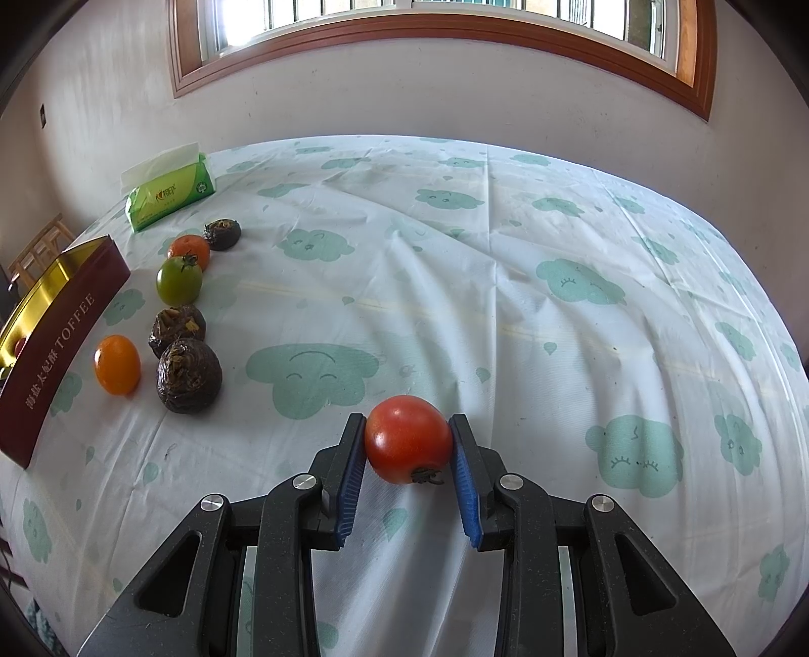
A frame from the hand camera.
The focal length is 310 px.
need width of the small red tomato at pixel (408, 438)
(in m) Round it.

Approx. 0.03m.

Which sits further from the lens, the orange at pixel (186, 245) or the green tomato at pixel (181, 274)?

The orange.

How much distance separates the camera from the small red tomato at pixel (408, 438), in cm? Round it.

Approx. 10cm.

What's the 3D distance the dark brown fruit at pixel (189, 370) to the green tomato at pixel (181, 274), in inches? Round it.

Approx. 3in.

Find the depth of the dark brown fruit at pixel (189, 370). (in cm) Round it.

Approx. 12cm.

